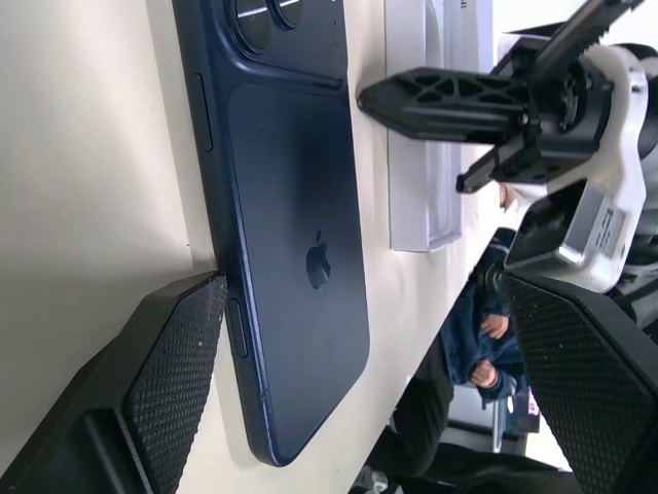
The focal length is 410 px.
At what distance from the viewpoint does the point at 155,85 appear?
8.8 cm

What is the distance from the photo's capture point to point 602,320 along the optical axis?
6.9cm

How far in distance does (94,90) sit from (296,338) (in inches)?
3.16

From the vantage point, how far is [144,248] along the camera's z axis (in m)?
0.087

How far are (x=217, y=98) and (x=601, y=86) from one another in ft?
0.532

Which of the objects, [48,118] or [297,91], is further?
[297,91]

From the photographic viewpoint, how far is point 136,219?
3.36 inches

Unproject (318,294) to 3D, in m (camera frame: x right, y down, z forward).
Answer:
(-0.004, 0.015, 0.133)

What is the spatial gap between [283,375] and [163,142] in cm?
6.9

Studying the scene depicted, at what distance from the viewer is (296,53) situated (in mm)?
118

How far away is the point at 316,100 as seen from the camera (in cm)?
12.8

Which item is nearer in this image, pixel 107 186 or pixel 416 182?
pixel 107 186

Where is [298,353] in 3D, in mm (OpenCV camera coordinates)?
(-9, 31, 123)

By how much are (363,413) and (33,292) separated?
167 mm

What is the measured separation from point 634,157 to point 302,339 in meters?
0.155

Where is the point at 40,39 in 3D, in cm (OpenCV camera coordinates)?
(-5.0, -3.6, 6.9)

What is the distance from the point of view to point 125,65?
82 millimetres

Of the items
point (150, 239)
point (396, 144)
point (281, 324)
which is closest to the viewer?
point (150, 239)

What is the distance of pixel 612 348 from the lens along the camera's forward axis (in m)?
0.064

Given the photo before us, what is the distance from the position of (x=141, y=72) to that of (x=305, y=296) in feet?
0.241

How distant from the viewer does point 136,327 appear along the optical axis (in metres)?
0.069

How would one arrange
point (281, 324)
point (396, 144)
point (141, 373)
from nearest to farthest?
point (141, 373) < point (281, 324) < point (396, 144)

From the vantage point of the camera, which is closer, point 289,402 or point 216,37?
point 216,37
